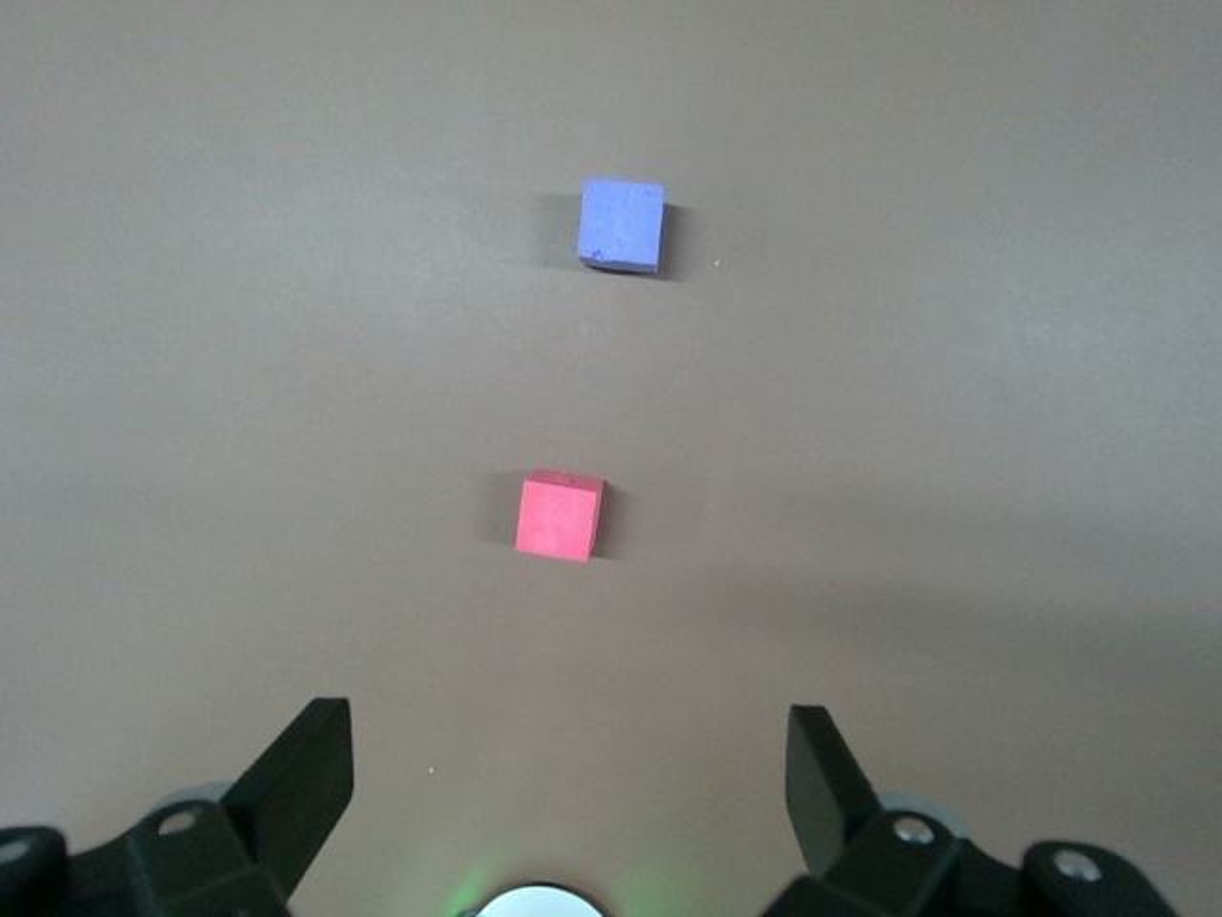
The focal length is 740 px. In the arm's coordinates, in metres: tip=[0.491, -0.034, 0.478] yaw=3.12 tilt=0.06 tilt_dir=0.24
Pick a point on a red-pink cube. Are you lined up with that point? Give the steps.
Red-pink cube: at (558, 516)
Spot straight below the gripper: (639, 479)
Error right in the image ≈ -0.064 m
Error up in the image ≈ -0.022 m
Image right, in the arm's axes = (cos(yaw), sin(yaw)) = (cos(3.12), sin(3.12)) = (-1.000, 0.022)
Image up, in the arm's axes = (-sin(yaw), cos(yaw)) = (-0.022, -1.000)
Move = error right * image right + error up * image up = -0.064 * (-1.000, 0.022) + (-0.022) * (-0.022, -1.000) = (0.064, 0.021) m
New position = tip + move = (0.491, -0.034) + (0.064, 0.021) = (0.555, -0.013) m
Length of the move = sqrt(0.064^2 + 0.021^2) = 0.067 m
Lined up (within 0.02 m)? 0.067 >= 0.02, so no
